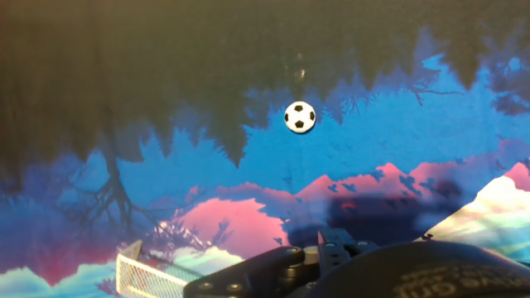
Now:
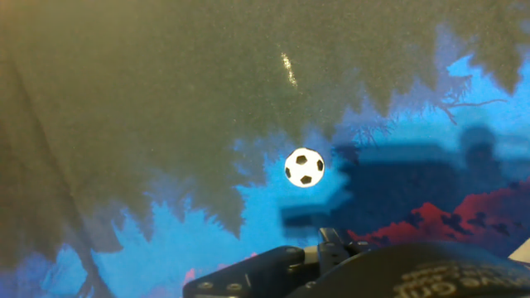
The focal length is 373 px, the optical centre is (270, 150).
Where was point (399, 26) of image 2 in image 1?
[392, 23]
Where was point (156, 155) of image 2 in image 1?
[186, 90]
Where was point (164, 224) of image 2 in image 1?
[180, 146]
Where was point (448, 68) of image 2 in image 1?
[423, 61]
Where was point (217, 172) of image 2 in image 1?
[231, 112]
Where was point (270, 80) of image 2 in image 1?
[286, 47]
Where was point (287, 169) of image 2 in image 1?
[286, 114]
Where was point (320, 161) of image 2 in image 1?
[312, 112]
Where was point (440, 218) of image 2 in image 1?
[398, 178]
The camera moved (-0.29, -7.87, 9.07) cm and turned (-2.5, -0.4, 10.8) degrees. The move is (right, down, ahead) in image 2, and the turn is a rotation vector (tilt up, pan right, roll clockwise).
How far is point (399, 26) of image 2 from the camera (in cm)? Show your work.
In image 1: (392, 23)
Lens distortion: small
Without the rotation = (392, 23) rotated by (2.5, 0.4, -10.8) degrees = (369, -17)
Parallax in y = -17 - 26 = -43 px
Pixels from centre = -17 - 150 = -167 px
Depth = (focal length · move down - pixels from centre · move ahead) / parallax = (373 · (-7.87) - (-167) · 9.07) / (-43) = (-2935.51 - (-1514.69)) / (-43) = -1420.82 / (-43) = 33.0 cm
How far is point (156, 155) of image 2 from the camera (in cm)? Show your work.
In image 1: (186, 90)
Lens distortion: small
Without the rotation = (186, 90) rotated by (2.5, 0.4, -10.8) degrees = (177, 90)
Parallax in y = 90 - 155 = -65 px
Pixels from centre = 90 - 150 = -60 px
Depth = (focal length · move down - pixels from centre · move ahead) / parallax = (373 · (-7.87) - (-60) · 9.07) / (-65) = (-2935.51 - (-544.2)) / (-65) = -2391.31 / (-65) = 36.8 cm
